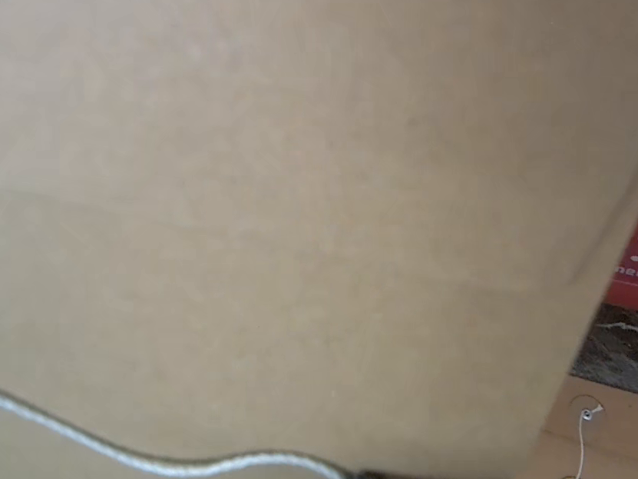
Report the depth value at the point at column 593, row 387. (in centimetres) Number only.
38.0
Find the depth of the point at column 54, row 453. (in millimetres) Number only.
101
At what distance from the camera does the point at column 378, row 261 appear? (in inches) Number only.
2.5
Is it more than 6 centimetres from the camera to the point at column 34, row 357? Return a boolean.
True
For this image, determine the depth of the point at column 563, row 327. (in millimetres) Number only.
65
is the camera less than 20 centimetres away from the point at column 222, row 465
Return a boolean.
True
